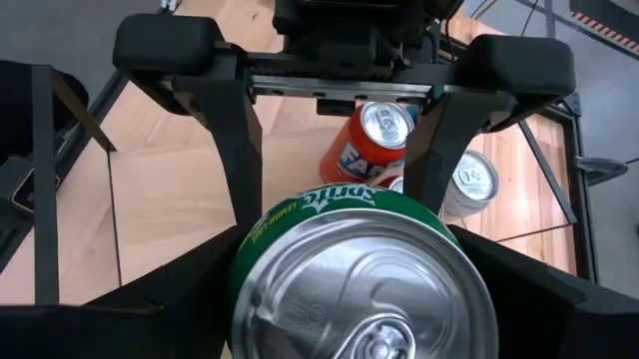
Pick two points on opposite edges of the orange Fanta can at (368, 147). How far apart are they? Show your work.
Real size ≈ 5.8 cm
Edges: (343, 129), (392, 164)
Apparent size = √((392 - 343)² + (164 - 129)²) = 60 px
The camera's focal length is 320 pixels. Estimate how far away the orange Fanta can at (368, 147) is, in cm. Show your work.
Depth = focal length × real size / apparent size = 320 × 5.8 / 60 = 30.9 cm
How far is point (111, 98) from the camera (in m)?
0.407
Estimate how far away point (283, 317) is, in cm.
6.6
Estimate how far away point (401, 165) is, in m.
0.316
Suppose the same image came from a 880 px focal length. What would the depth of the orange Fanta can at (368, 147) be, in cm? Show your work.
Depth = focal length × real size / apparent size = 880 × 5.8 / 60 = 85.1 cm
